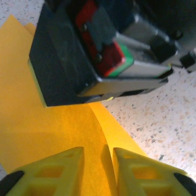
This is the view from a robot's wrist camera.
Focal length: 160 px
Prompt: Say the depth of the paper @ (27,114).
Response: 14.4 cm

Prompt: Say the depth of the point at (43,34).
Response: 8.3 cm

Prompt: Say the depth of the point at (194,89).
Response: 15.0 cm

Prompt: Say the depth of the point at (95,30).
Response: 4.1 cm

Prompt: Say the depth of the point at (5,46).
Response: 16.6 cm

